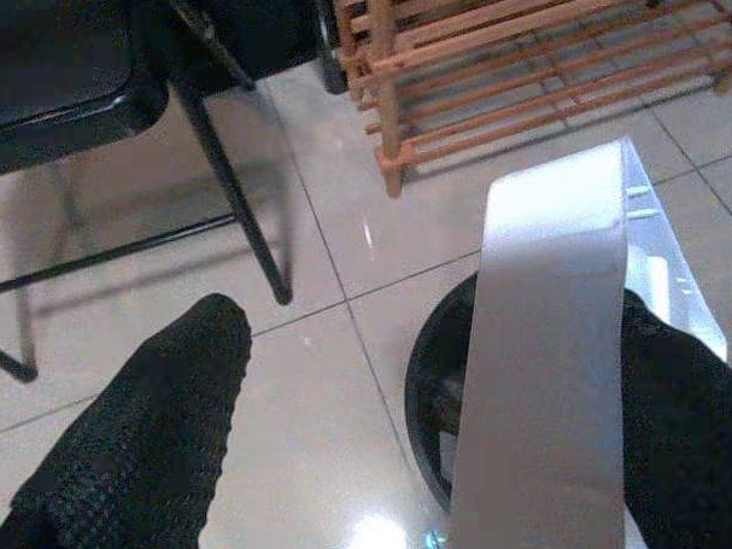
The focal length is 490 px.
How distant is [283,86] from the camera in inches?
33.74

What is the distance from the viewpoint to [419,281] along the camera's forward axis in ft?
2.311

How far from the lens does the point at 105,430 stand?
62 mm

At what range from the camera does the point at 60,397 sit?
0.693 m

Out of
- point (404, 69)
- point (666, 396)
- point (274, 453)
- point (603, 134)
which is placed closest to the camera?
point (666, 396)

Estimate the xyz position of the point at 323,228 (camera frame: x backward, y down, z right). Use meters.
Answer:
(-0.751, -0.070, -0.065)

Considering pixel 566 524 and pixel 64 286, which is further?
pixel 64 286

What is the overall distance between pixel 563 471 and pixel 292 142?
0.790 metres

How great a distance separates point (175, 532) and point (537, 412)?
0.063 metres

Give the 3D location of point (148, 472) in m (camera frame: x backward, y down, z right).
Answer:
(-0.063, 0.026, -0.028)

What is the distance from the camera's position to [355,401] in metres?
0.648

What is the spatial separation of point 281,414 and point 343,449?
9.5 cm

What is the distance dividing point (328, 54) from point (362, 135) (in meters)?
0.133

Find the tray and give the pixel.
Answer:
(545,354)

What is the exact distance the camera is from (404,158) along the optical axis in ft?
2.193

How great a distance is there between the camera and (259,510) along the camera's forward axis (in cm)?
60.8

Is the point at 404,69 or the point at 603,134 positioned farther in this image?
the point at 603,134

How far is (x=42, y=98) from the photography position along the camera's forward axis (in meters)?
0.408
